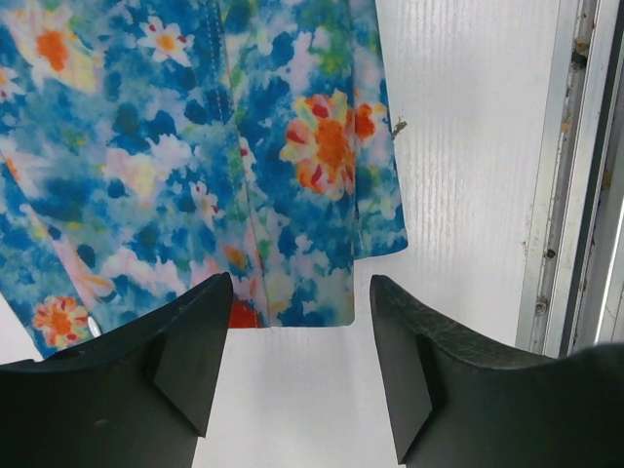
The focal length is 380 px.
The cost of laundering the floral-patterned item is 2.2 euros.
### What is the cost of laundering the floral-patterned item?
2.2 euros

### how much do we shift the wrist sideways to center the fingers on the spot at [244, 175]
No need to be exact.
Should be 23 millimetres left.

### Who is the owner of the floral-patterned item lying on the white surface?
The photo does not show who owns the floral-patterned item, so this cannot be determined.

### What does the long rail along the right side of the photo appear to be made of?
The rail appears to be made of metal.

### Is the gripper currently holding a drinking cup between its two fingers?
No, there is no drinking cup between the gripper's fingers.

